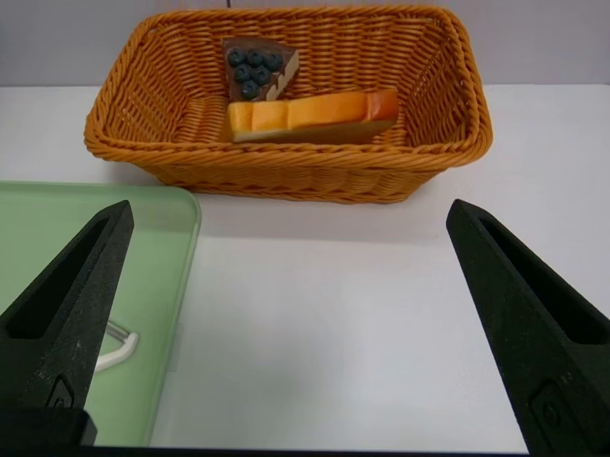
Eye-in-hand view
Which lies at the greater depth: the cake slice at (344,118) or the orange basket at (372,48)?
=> the orange basket
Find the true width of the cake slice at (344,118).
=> 3.1 centimeters
